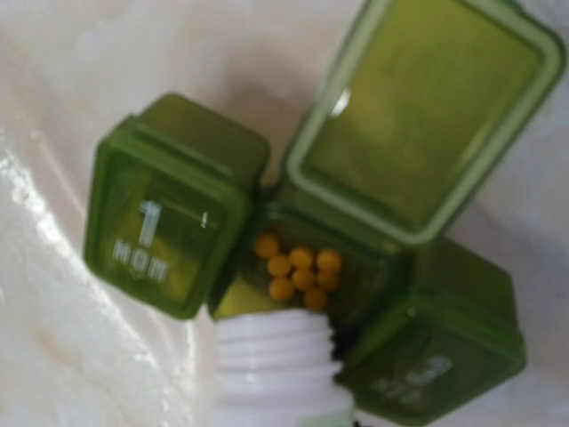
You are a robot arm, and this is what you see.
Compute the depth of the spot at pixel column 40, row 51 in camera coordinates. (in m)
That's 0.104m.
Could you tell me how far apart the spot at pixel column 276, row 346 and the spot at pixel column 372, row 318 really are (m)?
Close to 0.019m.
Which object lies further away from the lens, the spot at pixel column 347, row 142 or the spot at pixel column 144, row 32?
My answer is the spot at pixel column 144, row 32.
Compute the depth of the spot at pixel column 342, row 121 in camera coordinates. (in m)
About 0.067m.
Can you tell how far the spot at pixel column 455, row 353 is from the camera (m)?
Estimated at 0.077m.
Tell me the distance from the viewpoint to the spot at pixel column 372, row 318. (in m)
0.084m from the camera.
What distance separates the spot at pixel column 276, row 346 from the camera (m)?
0.080m, roughly.
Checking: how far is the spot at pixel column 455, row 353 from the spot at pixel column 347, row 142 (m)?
Around 0.043m.
